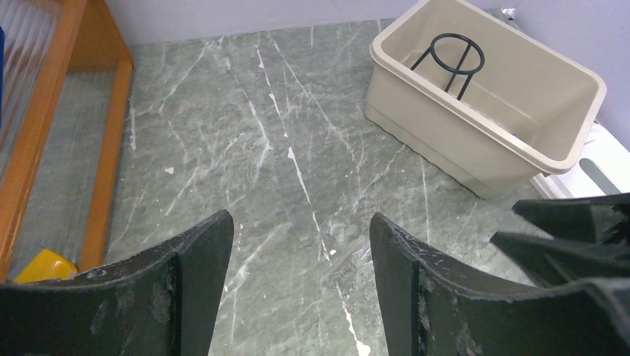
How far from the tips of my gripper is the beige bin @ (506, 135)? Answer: About 33.4 cm
